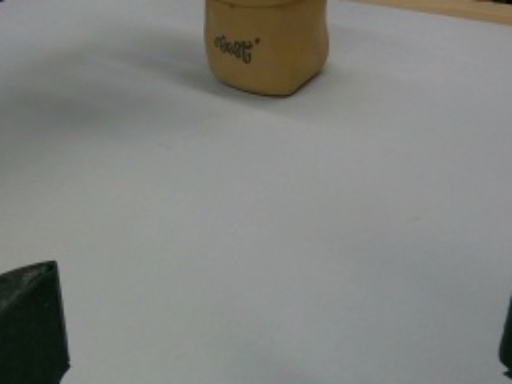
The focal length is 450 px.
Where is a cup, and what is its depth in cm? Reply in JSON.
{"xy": [266, 46], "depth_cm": 27.0}
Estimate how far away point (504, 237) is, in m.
0.187
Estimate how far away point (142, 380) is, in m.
0.164
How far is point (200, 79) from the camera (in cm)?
33.2
